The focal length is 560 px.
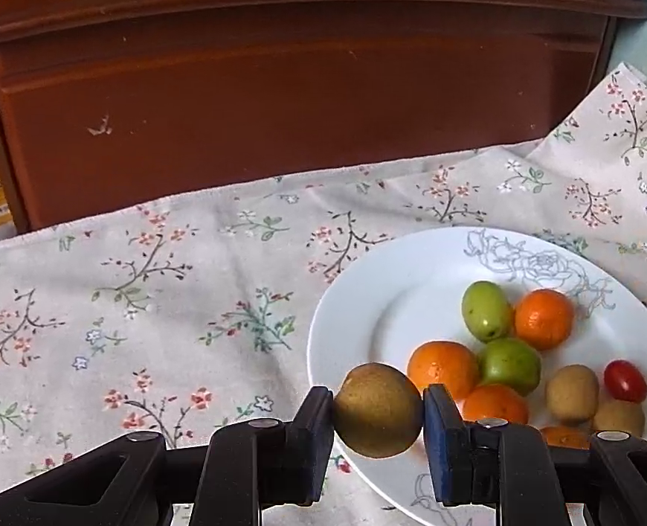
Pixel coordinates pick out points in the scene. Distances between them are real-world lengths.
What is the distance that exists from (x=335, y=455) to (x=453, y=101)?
25.8 cm

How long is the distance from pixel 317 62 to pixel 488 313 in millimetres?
180

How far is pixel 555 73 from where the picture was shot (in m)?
0.382

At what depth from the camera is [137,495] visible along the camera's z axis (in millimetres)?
78

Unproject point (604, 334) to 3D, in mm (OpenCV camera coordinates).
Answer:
(160, 41, 288)

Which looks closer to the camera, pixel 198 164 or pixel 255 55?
pixel 255 55

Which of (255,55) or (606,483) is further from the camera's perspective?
(255,55)

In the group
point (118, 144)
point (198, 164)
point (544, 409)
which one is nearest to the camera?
point (544, 409)

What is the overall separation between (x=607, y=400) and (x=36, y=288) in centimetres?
32.3

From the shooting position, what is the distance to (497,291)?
0.910ft

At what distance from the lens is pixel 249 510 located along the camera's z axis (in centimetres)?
7.5

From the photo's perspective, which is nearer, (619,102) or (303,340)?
(303,340)

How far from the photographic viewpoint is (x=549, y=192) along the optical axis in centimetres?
38.5

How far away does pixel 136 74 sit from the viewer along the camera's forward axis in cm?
29.2

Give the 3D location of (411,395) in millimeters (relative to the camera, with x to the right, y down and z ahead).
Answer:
(22, 34, 140)

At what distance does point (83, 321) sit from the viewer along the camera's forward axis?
0.287 metres

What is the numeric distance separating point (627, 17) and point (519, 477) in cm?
43.3

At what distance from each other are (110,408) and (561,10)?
382 millimetres

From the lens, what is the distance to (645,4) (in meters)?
0.343

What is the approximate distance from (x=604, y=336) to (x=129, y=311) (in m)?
0.267

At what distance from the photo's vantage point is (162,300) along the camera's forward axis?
0.982 feet

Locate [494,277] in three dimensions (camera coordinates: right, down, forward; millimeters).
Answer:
(101, 9, 316)

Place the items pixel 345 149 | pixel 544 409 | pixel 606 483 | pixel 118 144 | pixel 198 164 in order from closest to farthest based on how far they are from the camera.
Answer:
pixel 606 483 → pixel 544 409 → pixel 118 144 → pixel 198 164 → pixel 345 149
